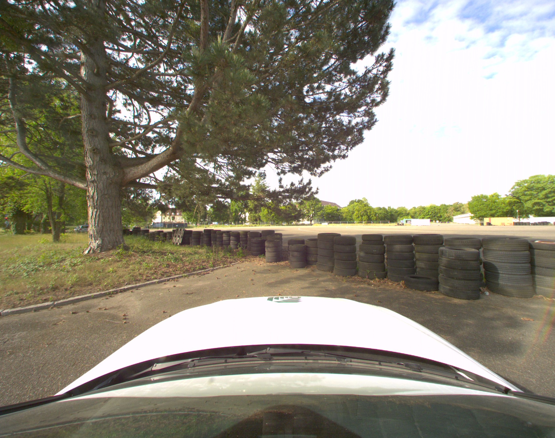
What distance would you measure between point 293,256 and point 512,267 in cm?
507

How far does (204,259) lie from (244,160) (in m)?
4.81

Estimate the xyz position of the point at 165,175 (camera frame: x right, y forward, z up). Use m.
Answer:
(-6.20, 11.10, 2.23)

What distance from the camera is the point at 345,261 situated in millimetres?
5895

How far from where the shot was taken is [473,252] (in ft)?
13.0

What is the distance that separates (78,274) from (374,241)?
7471 millimetres

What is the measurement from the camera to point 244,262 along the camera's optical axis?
8.15 meters

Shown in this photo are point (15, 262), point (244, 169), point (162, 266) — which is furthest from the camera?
point (15, 262)

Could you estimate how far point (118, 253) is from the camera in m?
6.94

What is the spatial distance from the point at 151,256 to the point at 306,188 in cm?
784

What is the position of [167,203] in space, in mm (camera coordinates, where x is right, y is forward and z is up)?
(-7690, 14013, 971)

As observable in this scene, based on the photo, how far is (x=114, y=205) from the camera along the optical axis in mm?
7622

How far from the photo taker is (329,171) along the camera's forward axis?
9261 mm

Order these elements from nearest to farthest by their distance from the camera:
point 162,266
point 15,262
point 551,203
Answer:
point 162,266
point 15,262
point 551,203

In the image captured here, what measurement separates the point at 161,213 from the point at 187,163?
1254cm

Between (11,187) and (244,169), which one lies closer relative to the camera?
(244,169)

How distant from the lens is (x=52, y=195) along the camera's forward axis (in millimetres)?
14174

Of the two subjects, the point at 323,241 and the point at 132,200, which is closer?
the point at 323,241

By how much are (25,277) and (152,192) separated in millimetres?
9126

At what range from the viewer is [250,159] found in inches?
156

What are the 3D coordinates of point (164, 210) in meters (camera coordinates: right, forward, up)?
(-8.45, 15.05, 0.49)

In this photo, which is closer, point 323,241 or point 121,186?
point 323,241

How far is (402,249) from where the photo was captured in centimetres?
514
